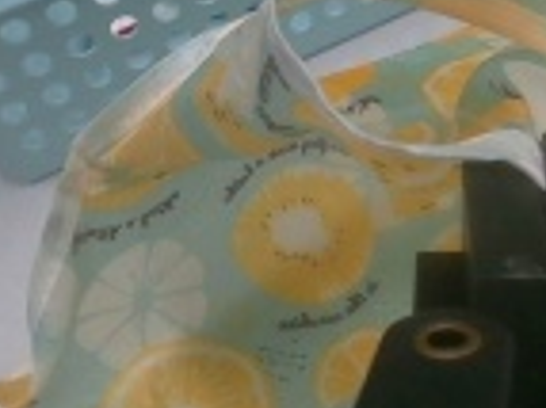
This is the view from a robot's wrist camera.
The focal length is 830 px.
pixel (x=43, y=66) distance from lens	29.2 cm.
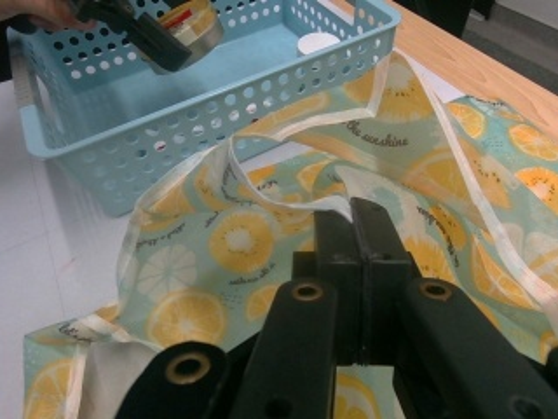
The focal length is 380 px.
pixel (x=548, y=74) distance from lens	143.0 cm.
